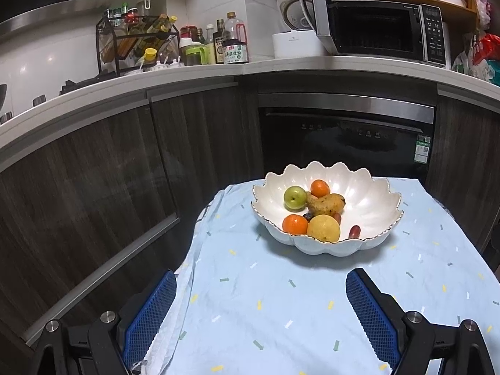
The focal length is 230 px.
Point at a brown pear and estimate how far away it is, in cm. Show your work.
Position in the image: (326, 203)
Edge pixels: (307, 205), (345, 205)
Size in pixels = 345 - 307 = 38 px
Real size ≈ 7.5 cm
Distance from the camera = focal length * real size / size in pixels = 230 * 7.5 / 38 = 45.4 cm
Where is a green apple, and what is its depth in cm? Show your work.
Position in the image: (295, 198)
Edge pixels: (283, 199), (307, 199)
Size in pixels = 307 - 283 = 24 px
Real size ≈ 4.9 cm
Distance from the camera = focal length * real size / size in pixels = 230 * 4.9 / 24 = 47.0 cm
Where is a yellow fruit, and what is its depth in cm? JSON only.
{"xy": [323, 228], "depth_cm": 33.4}
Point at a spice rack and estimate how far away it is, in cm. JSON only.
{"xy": [135, 46], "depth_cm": 67.8}
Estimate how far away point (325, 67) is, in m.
0.534
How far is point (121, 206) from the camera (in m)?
0.458
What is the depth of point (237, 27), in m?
0.666
